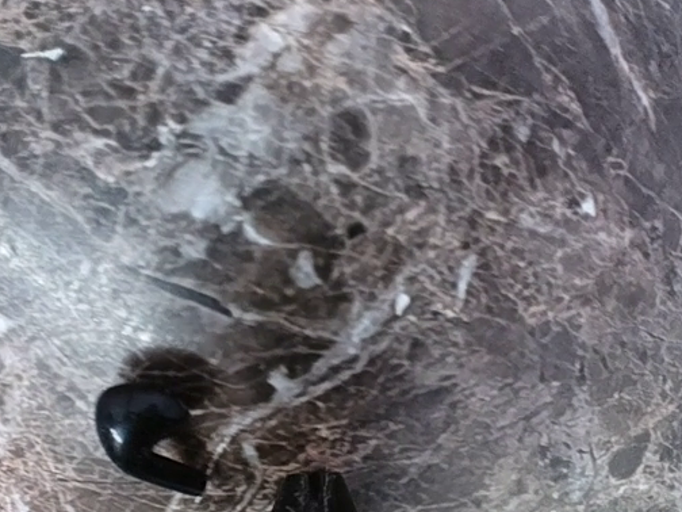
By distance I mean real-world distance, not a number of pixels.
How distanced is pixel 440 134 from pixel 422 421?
0.193 feet

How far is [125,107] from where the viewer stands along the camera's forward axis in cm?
7.2

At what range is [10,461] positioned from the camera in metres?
0.085

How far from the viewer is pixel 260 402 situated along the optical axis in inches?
3.49

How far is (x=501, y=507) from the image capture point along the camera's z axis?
0.106 meters

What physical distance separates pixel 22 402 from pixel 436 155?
101 mm

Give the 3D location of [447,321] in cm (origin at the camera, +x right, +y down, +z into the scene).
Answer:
(2.1, 1.3, 8.9)

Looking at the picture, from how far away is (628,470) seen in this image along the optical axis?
11.1 centimetres

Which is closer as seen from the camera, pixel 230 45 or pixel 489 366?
pixel 230 45

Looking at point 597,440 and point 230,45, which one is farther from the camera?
point 597,440

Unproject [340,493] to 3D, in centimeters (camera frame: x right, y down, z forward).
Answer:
(0.0, 4.6, 8.2)

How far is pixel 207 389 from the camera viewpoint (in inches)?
3.41

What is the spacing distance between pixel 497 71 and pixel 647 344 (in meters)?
0.077

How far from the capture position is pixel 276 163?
0.078 m

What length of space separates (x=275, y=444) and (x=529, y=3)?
0.103 metres

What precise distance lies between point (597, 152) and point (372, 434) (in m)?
0.076

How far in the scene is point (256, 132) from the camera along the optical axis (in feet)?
0.250

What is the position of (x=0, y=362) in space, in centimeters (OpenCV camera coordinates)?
(-7.3, 2.3, 7.9)

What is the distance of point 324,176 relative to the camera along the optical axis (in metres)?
0.080
